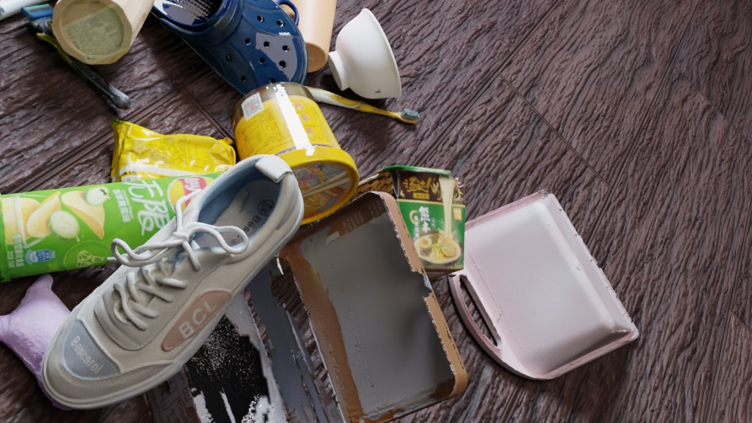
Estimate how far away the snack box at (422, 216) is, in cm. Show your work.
Edges: (377, 173), (462, 269)
Physical size across the line of sight ≈ 13.8 cm
Apparent size = sqrt((462 - 377)^2 + (269 - 173)^2) = 128 px
Focal length ≈ 770 px
Distance from the camera = focal length * physical size / apparent size = 770 * 13.8 / 128 = 83.0 cm
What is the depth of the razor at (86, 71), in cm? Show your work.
Edges: (31, 6), (119, 111)
Physical size across the line of sight ≈ 13.9 cm
Apparent size = sqrt((119 - 31)^2 + (111 - 6)^2) = 137 px
Distance from the camera = focal length * physical size / apparent size = 770 * 13.9 / 137 = 78.1 cm
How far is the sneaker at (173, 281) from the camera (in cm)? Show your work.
Edges: (273, 155), (65, 406)
Physical size across the line of sight ≈ 24.0 cm
Apparent size = sqrt((273 - 65)^2 + (406 - 155)^2) = 326 px
Distance from the camera = focal length * physical size / apparent size = 770 * 24.0 / 326 = 56.7 cm
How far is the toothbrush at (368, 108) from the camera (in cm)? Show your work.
Edges: (309, 92), (419, 118)
Physical size across the line of sight ≈ 14.0 cm
Apparent size = sqrt((419 - 309)^2 + (118 - 92)^2) = 113 px
Distance from the camera = focal length * physical size / apparent size = 770 * 14.0 / 113 = 95.4 cm
